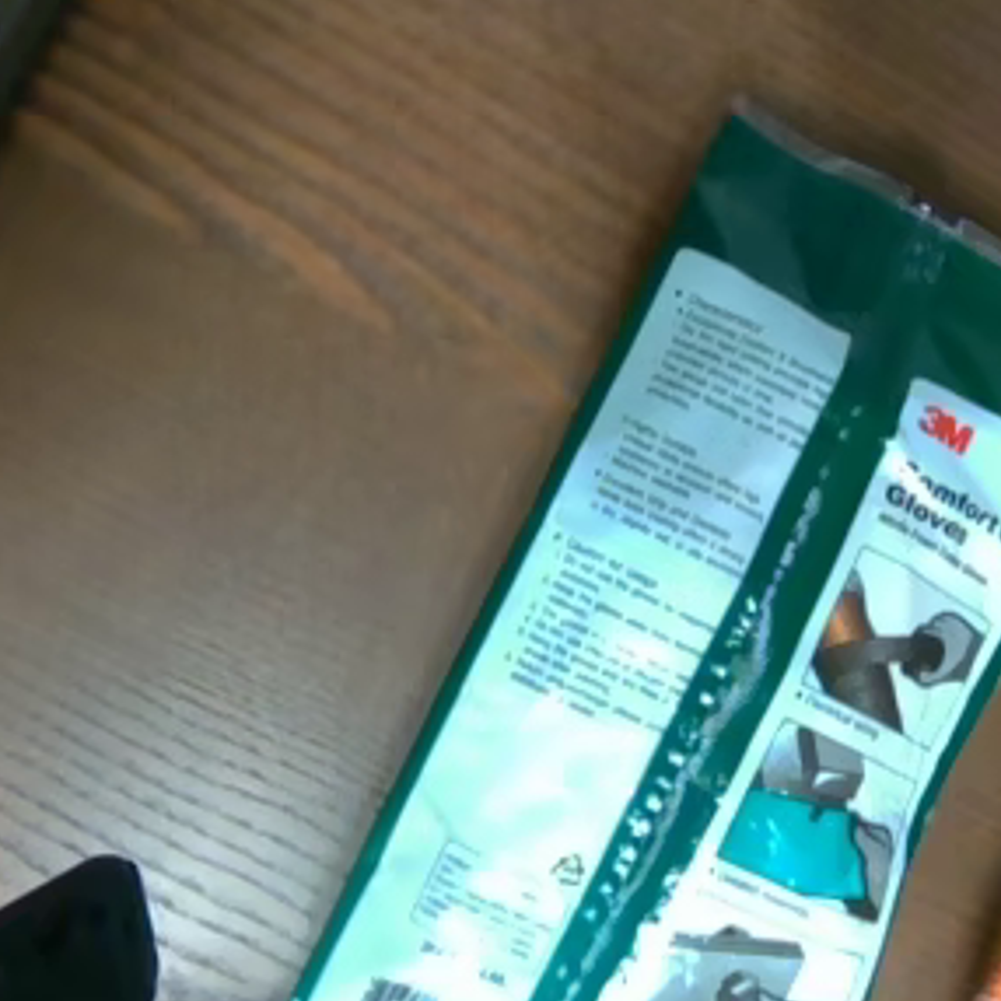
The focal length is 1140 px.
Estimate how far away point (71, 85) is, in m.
0.310
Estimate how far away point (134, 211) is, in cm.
31.1
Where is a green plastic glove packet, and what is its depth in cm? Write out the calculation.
Location: (586, 988)
Opposite edges: (478, 625), (917, 833)
Size in the image = sqrt((917 - 478)**2 + (833 - 625)**2) = 486 px
Actual size ~ 12.9 cm
Depth = focal length * actual size / size in the image = 1140 * 12.9 / 486 = 30.3 cm
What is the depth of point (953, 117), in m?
0.340
